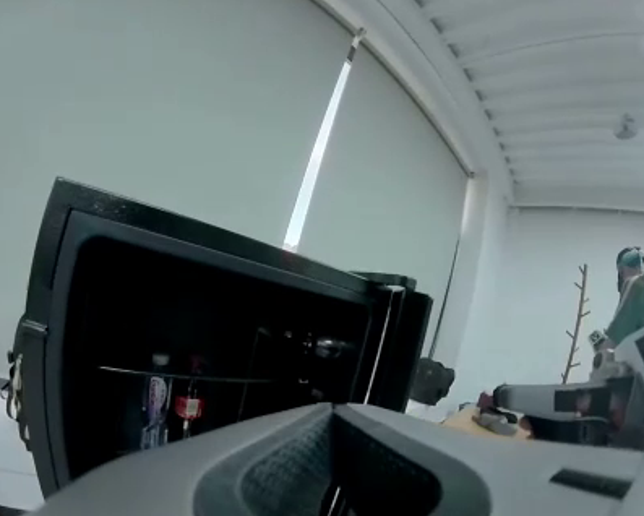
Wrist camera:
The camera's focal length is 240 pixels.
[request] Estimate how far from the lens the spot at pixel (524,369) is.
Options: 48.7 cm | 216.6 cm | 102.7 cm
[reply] 216.6 cm
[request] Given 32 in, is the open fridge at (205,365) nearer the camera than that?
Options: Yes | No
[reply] Yes
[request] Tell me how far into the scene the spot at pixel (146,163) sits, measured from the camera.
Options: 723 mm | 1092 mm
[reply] 723 mm
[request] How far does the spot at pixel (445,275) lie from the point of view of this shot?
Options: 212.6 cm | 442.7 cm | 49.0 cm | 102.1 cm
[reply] 212.6 cm
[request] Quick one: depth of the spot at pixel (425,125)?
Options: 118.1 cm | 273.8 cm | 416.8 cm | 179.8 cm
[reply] 179.8 cm
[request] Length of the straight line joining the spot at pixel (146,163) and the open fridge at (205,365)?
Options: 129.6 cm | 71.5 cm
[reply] 71.5 cm
